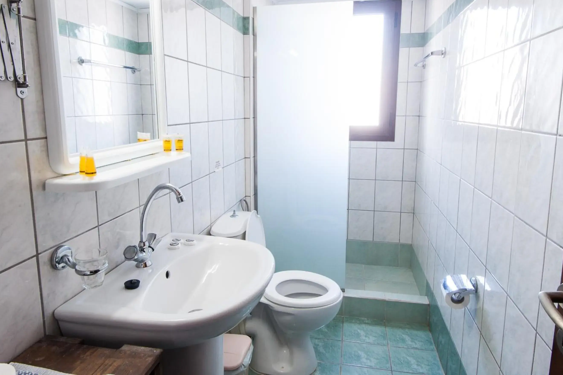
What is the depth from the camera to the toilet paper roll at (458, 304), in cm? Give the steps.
Opposite edges: (443, 294), (472, 294)
Physical span across the view ≈ 12.2 cm
Span in the image = 472 − 443 = 29 px
Focal length ≈ 350 px
Distance = focal length × physical span ÷ span in the image = 350 × 12.2 ÷ 29 = 147.2 cm
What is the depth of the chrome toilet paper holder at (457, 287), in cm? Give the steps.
Opposite edges: (442, 287), (477, 287)
Physical span across the view ≈ 15.3 cm
Span in the image = 477 − 442 = 35 px
Distance = focal length × physical span ÷ span in the image = 350 × 15.3 ÷ 35 = 153.0 cm
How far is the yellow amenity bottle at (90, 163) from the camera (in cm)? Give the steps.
Opposite edges: (90, 151), (90, 175)
Physical span across the view ≈ 6.2 cm
Span in the image = 175 − 151 = 24 px
Distance = focal length × physical span ÷ span in the image = 350 × 6.2 ÷ 24 = 90.4 cm
